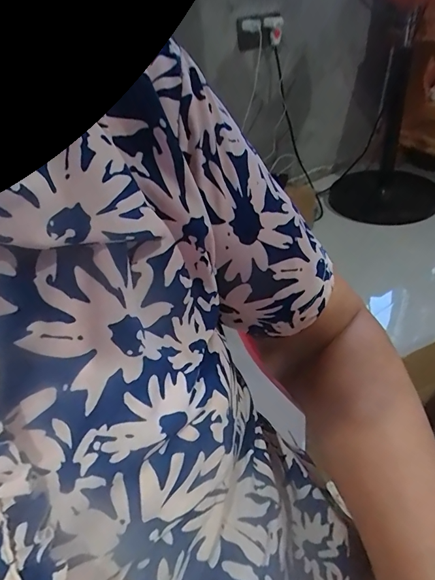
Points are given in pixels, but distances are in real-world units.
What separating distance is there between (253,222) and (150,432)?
12.5 cm

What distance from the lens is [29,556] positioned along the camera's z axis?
0.458 ft

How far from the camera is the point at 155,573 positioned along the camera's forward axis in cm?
17.7

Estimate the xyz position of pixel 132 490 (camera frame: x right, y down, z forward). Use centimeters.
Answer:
(-3.5, 8.3, 16.1)

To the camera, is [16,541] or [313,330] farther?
[313,330]

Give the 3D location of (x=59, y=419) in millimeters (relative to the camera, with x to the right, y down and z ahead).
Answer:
(-60, 49, 148)

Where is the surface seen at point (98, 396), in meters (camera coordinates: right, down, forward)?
(-0.046, 0.041, 0.150)

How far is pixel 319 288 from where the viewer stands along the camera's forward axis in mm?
256

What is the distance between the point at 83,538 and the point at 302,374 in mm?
179

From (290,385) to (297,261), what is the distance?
107 millimetres

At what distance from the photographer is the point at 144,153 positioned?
0.599 ft

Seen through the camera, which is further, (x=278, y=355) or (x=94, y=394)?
(x=278, y=355)

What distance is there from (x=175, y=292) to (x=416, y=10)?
1439 millimetres

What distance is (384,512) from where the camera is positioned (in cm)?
18.4

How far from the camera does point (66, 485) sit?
0.480 feet

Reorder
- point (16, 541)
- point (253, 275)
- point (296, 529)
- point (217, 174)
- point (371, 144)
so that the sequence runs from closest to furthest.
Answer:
point (16, 541)
point (217, 174)
point (253, 275)
point (296, 529)
point (371, 144)

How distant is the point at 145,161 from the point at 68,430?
0.12 metres

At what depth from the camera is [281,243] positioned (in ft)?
0.78

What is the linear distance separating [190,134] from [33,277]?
0.10 metres

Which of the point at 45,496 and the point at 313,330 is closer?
the point at 45,496

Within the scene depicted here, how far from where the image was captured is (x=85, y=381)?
152 mm

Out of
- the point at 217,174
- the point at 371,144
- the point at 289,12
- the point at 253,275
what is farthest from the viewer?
the point at 371,144

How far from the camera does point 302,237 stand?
0.812ft
